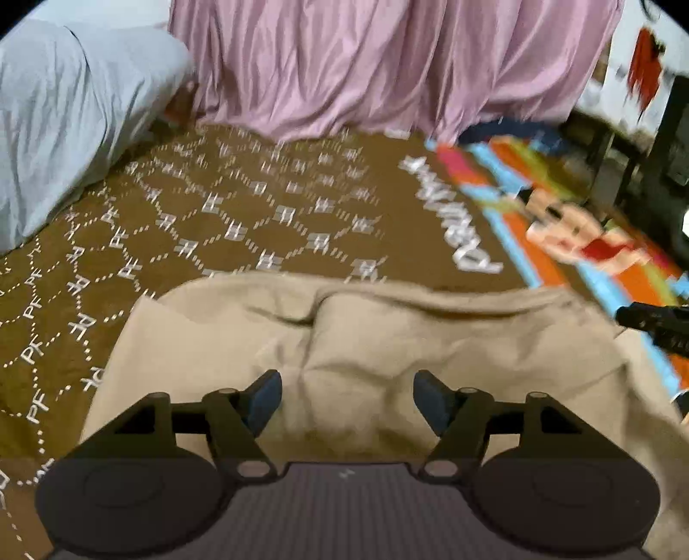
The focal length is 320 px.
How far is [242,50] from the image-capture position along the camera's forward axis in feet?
2.356

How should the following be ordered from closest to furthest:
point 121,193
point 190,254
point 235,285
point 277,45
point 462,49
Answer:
1. point 235,285
2. point 190,254
3. point 121,193
4. point 277,45
5. point 462,49

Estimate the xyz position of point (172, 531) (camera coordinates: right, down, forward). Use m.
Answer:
(-0.029, 0.039, 0.037)

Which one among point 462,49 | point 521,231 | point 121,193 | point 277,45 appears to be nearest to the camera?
point 121,193

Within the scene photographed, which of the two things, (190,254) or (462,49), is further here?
(462,49)

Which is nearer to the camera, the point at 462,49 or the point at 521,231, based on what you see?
the point at 521,231

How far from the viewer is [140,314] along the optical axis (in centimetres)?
23.4

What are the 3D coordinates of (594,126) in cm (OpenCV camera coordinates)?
(97.5, -68.8, 83.8)

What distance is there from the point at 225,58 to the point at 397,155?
0.660m

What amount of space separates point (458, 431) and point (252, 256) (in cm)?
31.7

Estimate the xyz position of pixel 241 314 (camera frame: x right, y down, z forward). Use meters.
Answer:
(-0.092, 0.012, 0.266)

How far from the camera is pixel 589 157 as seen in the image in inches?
35.24

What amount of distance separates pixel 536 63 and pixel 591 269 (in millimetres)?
1079

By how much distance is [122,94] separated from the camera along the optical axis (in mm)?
403

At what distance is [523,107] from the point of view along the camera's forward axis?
1.034 m

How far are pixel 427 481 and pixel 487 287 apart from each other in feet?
1.185

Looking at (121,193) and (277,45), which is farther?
(277,45)

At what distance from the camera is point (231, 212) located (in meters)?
0.408

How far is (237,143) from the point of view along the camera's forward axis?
0.596 meters

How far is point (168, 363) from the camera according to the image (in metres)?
0.213

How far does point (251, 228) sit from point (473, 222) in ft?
1.168

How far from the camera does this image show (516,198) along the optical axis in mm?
646

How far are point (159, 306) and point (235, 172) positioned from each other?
1.098ft
